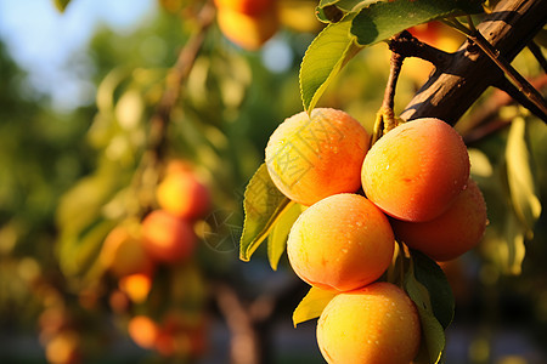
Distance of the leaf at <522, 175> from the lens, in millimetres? 525
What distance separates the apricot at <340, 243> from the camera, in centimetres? 38.5
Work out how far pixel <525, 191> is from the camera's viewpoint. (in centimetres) 51.9
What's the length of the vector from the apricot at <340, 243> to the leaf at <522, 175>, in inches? 7.4
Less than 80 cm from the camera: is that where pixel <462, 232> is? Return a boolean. true
